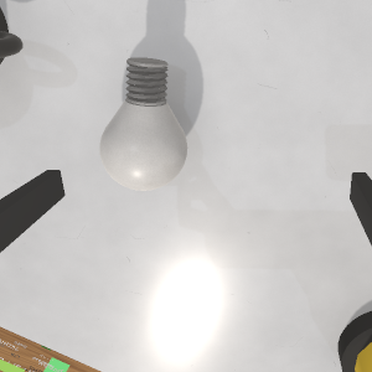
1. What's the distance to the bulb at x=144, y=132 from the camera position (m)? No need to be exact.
0.23
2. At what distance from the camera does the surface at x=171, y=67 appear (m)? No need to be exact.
0.25
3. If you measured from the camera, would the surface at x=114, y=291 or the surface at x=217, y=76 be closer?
surface at x=217, y=76
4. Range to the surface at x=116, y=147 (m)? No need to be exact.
0.23
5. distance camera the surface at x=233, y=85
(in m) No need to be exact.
0.25
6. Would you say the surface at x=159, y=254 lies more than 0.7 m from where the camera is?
No
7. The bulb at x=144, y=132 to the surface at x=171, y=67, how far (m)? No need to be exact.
0.06
